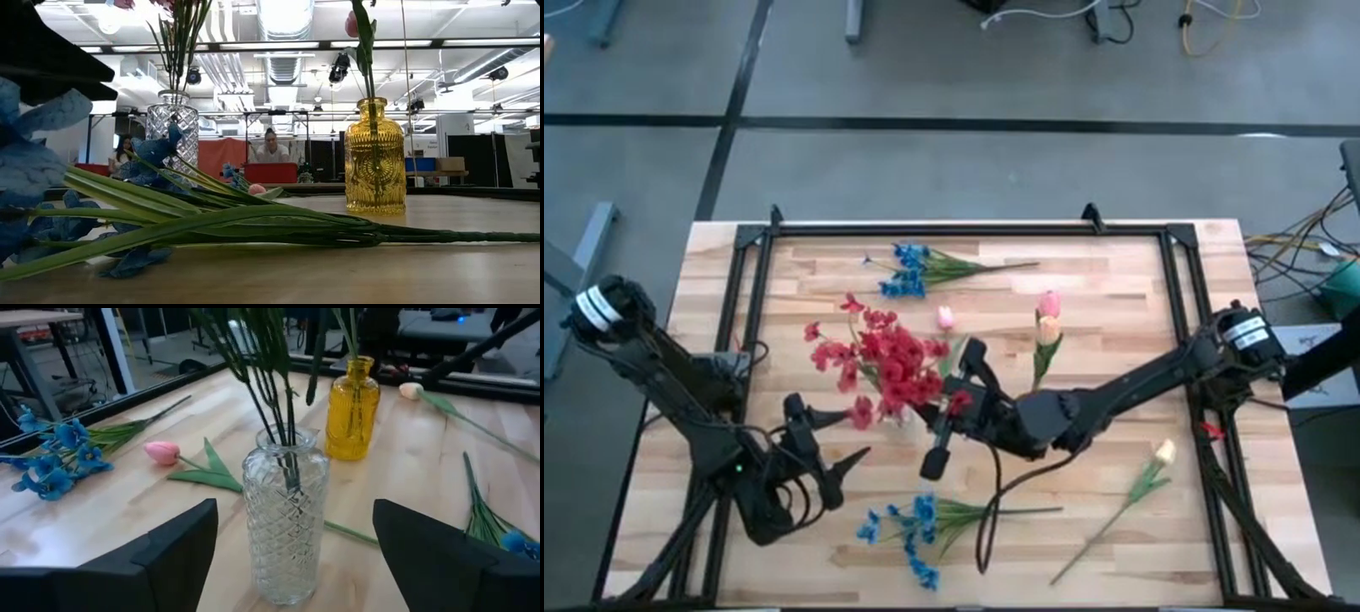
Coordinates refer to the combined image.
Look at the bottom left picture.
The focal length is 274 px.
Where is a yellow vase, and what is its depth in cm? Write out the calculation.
Location: (351, 408)
Edges: (329, 403), (375, 412)
Apparent size = sqrt((375 - 329)**2 + (412 - 403)**2) = 47 px
Actual size ~ 6.0 cm
Distance from the camera = focal length * actual size / apparent size = 274 * 6.0 / 47 = 35.0 cm
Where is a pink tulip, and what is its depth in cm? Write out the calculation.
Location: (160, 451)
Edges: (162, 441), (162, 466)
Apparent size = 466 - 441 = 25 px
Actual size ~ 3.3 cm
Distance from the camera = focal length * actual size / apparent size = 274 * 3.3 / 25 = 36.2 cm
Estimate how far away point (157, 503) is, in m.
0.31
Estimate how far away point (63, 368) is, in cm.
343.2
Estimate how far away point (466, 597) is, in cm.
6.3
